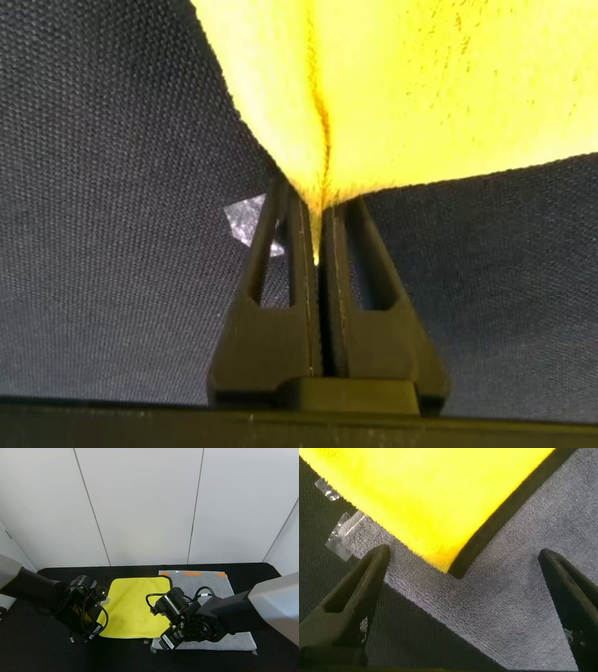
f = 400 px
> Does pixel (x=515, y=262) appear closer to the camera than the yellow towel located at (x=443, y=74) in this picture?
No.
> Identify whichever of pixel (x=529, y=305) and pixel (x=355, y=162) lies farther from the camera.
It's pixel (x=529, y=305).
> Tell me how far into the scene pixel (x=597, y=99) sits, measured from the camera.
Maybe 4.3in.
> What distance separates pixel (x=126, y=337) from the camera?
It's 6.8in away.
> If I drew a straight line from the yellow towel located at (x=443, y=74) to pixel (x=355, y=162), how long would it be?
Straight line: 1.2in.
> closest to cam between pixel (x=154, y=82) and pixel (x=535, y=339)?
The nearer one is pixel (x=154, y=82).
